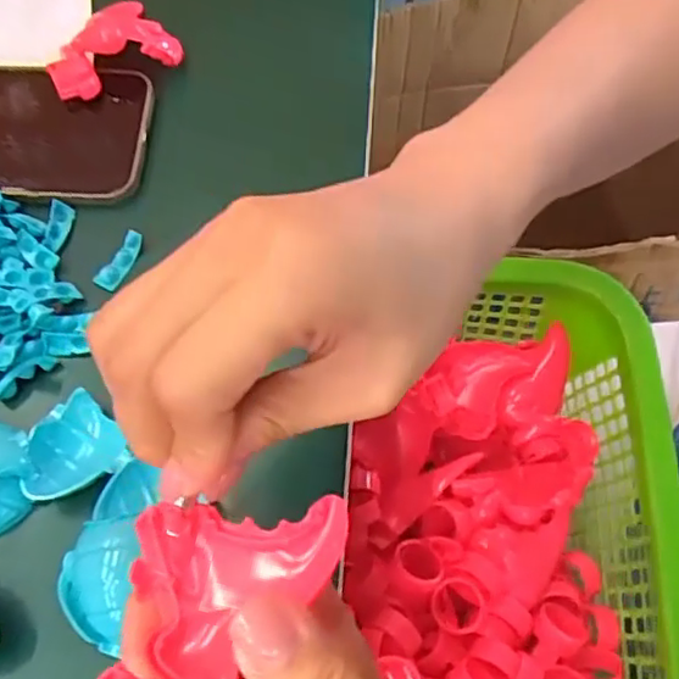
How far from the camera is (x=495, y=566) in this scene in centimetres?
33.9

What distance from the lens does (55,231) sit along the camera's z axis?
34.0cm

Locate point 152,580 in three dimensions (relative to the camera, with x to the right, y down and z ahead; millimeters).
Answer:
(-51, 66, 197)

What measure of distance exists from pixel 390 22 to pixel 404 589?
1.919 ft

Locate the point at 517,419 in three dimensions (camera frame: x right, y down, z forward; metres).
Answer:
(0.097, 0.044, 0.396)

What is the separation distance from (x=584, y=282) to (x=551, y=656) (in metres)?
0.186

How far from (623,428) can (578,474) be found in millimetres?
37

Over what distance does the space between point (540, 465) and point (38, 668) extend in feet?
0.871

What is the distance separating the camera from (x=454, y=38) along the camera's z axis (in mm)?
753

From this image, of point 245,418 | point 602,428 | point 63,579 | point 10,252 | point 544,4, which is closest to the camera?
point 245,418

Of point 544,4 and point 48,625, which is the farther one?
point 544,4

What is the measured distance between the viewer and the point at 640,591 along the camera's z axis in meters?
0.344

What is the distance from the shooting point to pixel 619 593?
14.15 inches

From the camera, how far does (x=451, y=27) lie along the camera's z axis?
74.0 centimetres

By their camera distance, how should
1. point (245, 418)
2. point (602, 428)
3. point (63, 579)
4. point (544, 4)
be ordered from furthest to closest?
point (544, 4) → point (602, 428) → point (63, 579) → point (245, 418)

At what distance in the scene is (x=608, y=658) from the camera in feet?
1.152

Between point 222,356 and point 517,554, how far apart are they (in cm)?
23.5

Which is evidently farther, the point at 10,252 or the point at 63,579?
the point at 10,252

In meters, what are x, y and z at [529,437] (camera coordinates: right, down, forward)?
(0.105, 0.054, 0.399)

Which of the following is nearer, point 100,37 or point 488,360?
point 100,37

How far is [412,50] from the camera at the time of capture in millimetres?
771

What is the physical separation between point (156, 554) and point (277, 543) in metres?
0.034

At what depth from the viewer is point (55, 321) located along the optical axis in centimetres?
32.0
